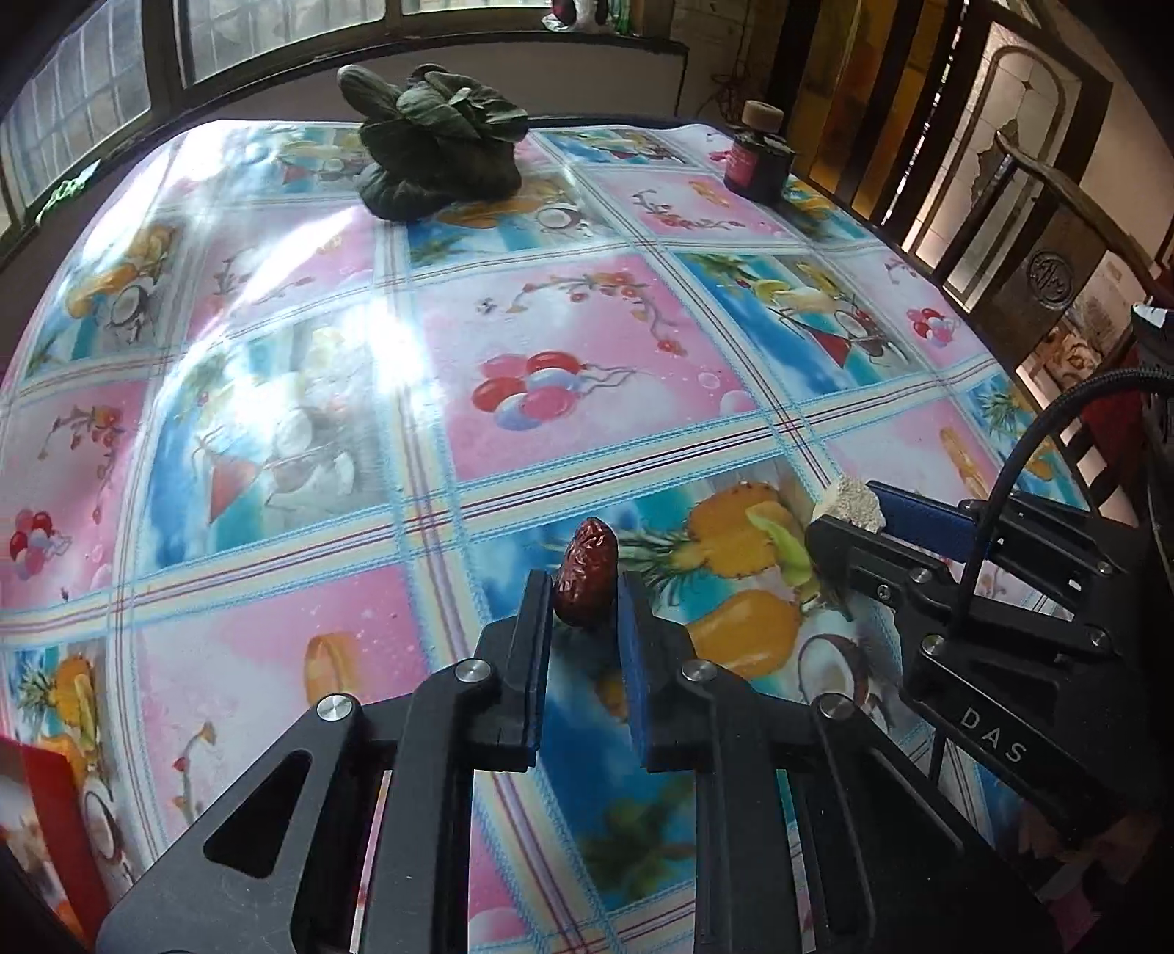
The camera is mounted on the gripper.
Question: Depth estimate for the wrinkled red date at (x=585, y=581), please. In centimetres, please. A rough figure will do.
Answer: 12 cm.

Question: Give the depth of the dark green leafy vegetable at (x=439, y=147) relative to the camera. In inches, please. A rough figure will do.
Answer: 9 in.

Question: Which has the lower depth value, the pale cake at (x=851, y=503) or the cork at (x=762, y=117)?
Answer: The pale cake.

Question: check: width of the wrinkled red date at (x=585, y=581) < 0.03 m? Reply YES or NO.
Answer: YES.

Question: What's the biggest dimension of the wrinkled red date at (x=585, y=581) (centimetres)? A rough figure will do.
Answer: 3 cm.

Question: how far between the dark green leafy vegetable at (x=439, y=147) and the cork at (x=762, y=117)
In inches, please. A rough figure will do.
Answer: 10 in.

